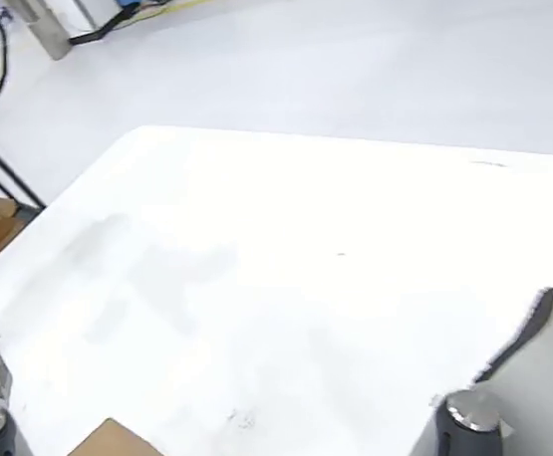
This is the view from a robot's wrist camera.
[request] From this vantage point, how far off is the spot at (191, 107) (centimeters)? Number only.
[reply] 247.8
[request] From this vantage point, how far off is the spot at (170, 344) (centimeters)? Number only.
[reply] 42.8
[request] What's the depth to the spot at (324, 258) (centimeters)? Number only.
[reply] 42.5
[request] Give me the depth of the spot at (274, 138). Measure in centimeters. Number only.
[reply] 60.3
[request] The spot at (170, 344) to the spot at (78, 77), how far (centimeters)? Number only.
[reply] 388.2
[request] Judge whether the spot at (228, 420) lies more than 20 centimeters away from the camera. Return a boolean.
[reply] true
